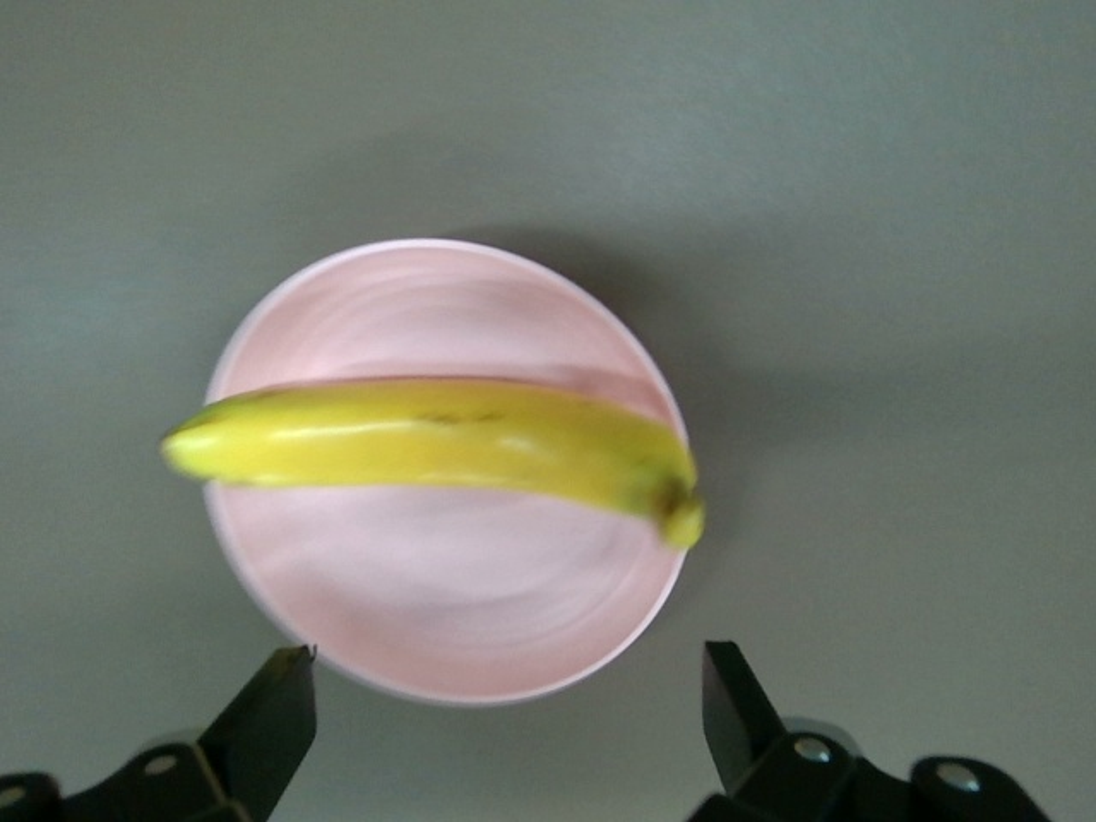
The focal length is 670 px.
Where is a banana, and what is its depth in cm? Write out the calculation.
Pixel: (572, 446)
Edge pixels: (205, 408), (696, 479)
Size in pixels = sqrt((696 - 205)^2 + (479 - 408)^2) = 496 px
Real size ≈ 17.0 cm
Distance from the camera = focal length * real size / size in pixels = 670 * 17.0 / 496 = 23.0 cm
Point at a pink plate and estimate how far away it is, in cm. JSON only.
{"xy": [439, 595], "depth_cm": 29.9}
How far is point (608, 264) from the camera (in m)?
0.256
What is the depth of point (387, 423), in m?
0.205
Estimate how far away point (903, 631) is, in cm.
28.6
